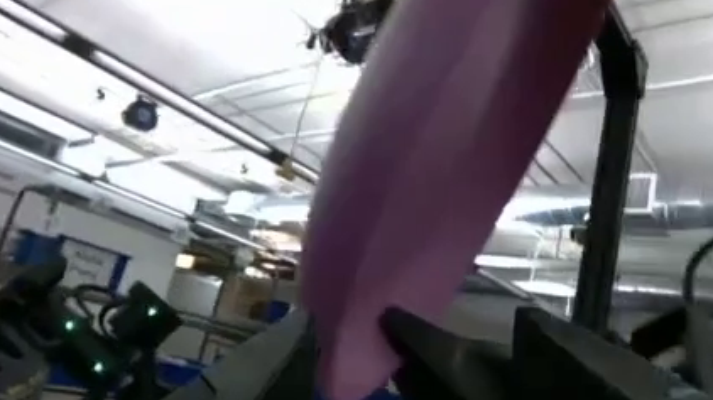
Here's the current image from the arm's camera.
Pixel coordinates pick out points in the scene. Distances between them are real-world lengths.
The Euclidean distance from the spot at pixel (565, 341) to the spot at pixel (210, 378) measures 55 mm.
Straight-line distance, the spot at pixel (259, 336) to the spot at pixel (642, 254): 4907 mm.
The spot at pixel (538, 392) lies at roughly 92 mm from the camera.
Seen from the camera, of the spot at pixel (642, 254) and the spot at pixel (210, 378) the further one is the spot at pixel (642, 254).
